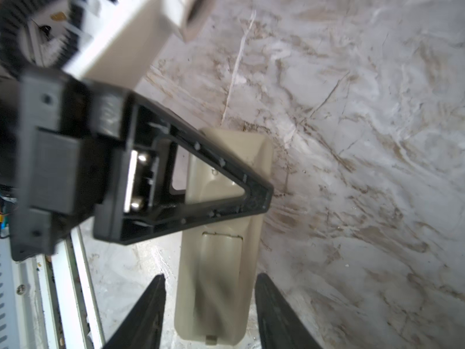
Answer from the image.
Estimate how far from the lens the remote control @ 217,263 is. Use metres. Number only. Answer: 0.115
How big is the sideways gap from the hand to the remote control @ 217,263, and which way in metres? Number only. Use signs: + is right. Answer: 0.005
